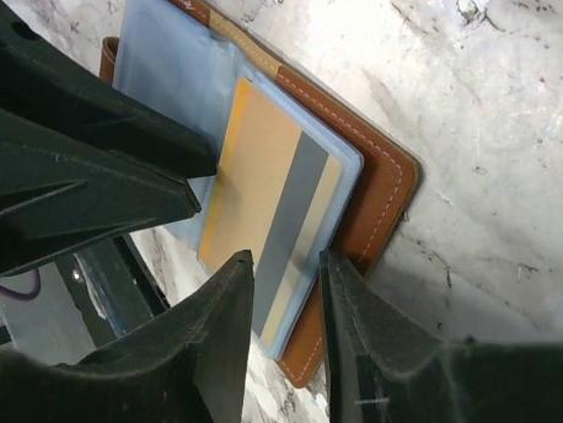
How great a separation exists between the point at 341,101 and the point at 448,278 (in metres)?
0.059

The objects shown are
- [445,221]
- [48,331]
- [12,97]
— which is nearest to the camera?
[445,221]

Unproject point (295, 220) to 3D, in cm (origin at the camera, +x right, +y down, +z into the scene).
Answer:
(0.5, 0.3, 15.5)

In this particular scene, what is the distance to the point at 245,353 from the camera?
0.124 meters

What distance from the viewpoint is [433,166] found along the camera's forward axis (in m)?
0.122

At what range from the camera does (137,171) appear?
0.161m

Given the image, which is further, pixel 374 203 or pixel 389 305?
pixel 374 203

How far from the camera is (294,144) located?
14.7cm

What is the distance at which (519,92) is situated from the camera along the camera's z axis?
0.331 feet

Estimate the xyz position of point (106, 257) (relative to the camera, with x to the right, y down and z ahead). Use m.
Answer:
(-0.121, 0.032, 0.342)

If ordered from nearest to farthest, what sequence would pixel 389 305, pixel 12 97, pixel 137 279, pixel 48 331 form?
pixel 389 305 → pixel 12 97 → pixel 137 279 → pixel 48 331

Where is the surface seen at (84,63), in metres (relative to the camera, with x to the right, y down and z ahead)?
(-0.116, -0.087, 0.287)

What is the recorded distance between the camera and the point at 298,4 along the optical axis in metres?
0.145

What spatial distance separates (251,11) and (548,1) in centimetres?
9.8

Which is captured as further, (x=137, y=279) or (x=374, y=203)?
(x=137, y=279)

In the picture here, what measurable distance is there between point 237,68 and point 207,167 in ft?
0.134

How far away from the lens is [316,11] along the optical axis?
140mm

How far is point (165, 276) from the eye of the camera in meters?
0.269

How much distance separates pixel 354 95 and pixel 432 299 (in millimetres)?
62

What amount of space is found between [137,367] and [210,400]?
0.022 meters

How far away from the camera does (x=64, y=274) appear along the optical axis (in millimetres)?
423

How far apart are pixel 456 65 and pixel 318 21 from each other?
1.87 inches

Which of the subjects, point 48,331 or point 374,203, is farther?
point 48,331
